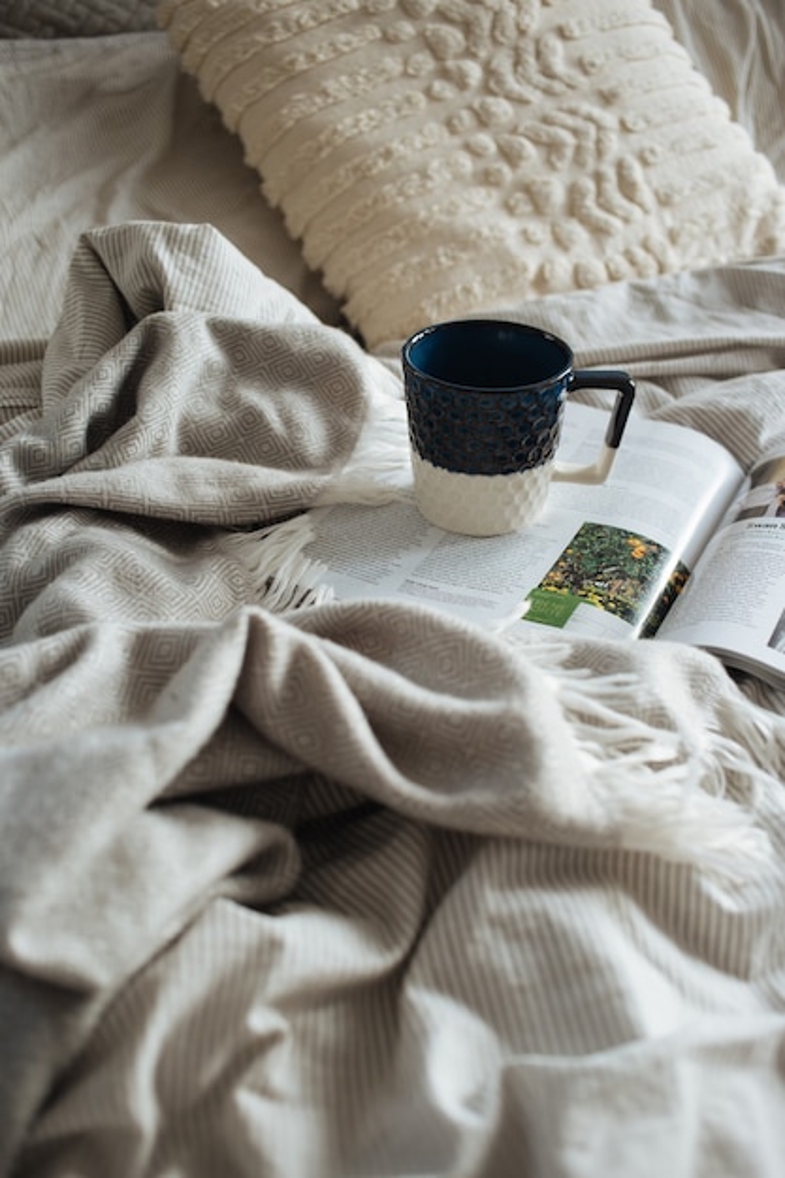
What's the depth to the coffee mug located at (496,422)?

83cm

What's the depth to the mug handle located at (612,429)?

88cm

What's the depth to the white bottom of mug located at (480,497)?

86cm

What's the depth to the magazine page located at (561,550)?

86cm

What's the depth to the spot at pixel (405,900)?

66cm

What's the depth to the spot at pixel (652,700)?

73cm

